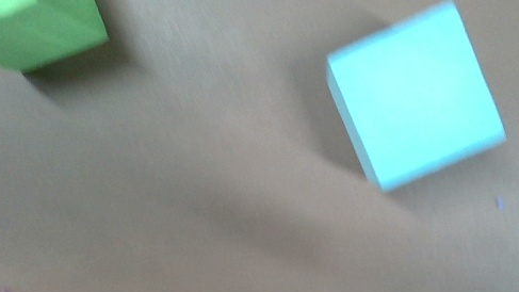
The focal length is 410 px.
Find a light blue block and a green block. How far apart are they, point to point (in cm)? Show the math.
Light blue block: pixel (408, 86), depth ≈ 17.8 cm
Green block: pixel (27, 9), depth ≈ 18.5 cm
Gap in the image plane ≈ 17.4 cm
Depth gap = 18.5 - 17.8 = 0.7 cm
Distance = √(gap in the image plane² + depth gap²) = √(17.4² + 0.7²) = 17.4 cm
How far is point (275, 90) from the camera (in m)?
0.239
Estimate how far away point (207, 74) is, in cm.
24.0
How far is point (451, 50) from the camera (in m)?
0.175
